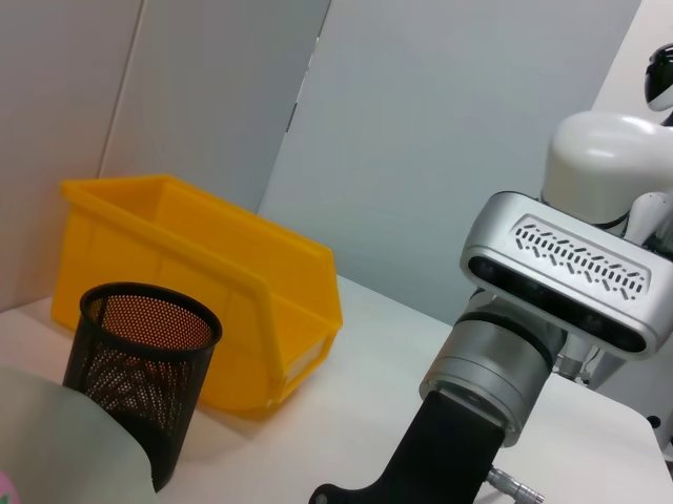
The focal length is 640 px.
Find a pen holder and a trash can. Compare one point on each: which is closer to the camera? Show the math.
Pen holder: pixel (138, 368), depth ~ 35.0 cm
Trash can: pixel (209, 282), depth ~ 46.8 cm
Comparison: 35.0 < 46.8
Closer: pen holder
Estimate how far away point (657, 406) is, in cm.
204.3
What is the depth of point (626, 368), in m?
2.017
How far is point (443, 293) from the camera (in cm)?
98.1
